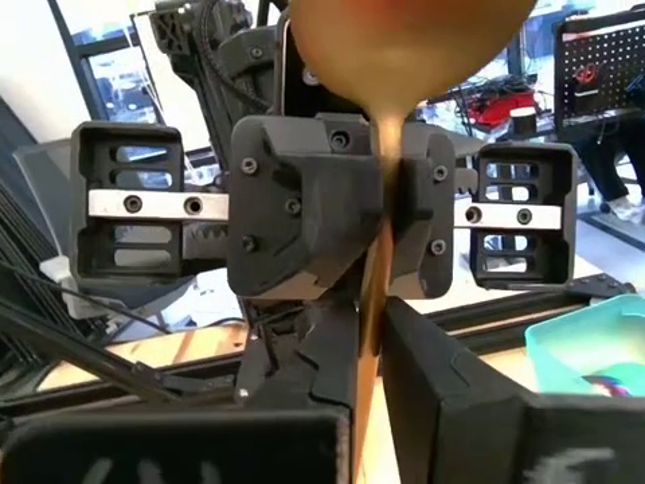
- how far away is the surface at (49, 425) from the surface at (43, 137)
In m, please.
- 3.495 metres
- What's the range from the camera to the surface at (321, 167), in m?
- 0.102 metres
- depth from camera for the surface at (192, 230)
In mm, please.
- 161 millimetres
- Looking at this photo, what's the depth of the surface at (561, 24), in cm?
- 172.1 centimetres
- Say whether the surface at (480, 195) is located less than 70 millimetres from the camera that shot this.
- nope
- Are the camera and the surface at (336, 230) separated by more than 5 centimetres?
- yep
